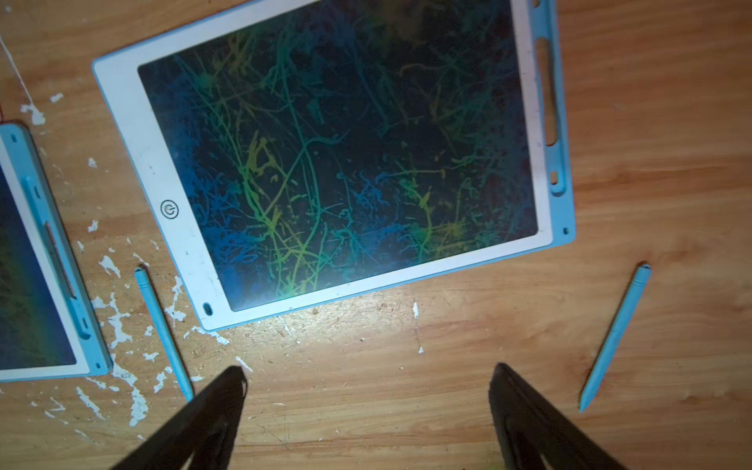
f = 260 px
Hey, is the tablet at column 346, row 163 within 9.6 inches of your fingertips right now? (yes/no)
yes
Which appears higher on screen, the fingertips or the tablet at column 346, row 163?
the tablet at column 346, row 163
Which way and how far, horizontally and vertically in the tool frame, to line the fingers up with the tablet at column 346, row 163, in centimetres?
left: 1.7 centimetres, then up: 4.6 centimetres
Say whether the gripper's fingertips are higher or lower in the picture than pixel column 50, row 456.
higher
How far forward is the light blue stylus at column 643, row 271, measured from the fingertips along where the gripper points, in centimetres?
9.2 centimetres
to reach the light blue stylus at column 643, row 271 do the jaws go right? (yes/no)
yes
